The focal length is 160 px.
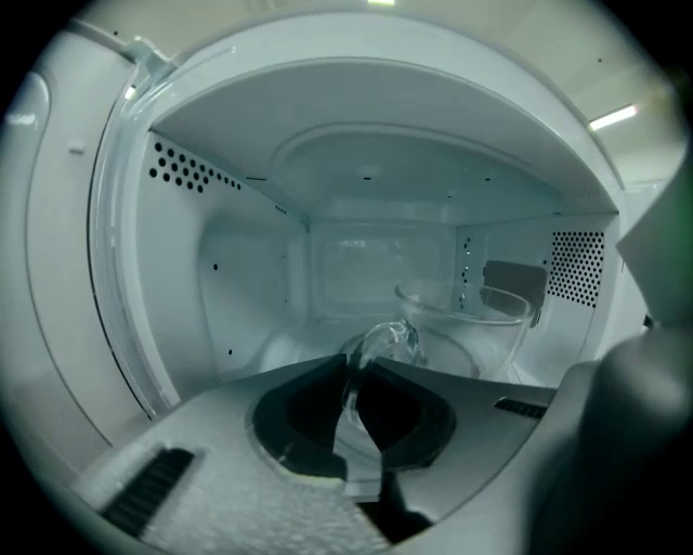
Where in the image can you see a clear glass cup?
[468,323]

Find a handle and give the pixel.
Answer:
[382, 340]

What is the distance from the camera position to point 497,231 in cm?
18.9
